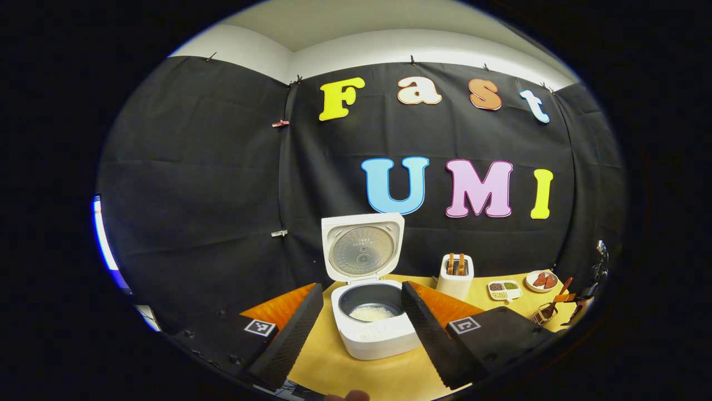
Q: hey which is further back, pixel x=416, y=294 or pixel x=410, y=124
A: Pixel x=410, y=124.
Q: Pixel x=498, y=258 vs pixel x=384, y=252: is the first one nearer the camera?
A: No.
Q: How much distance separates the camera from pixel x=245, y=307?
A: Around 0.663 m.
Q: Give the depth of pixel x=300, y=254 relative to the camera.
A: Around 1.023 m.
Q: Report the point-to-point distance between pixel x=218, y=120 and pixel x=300, y=254.
A: Around 0.989 m.
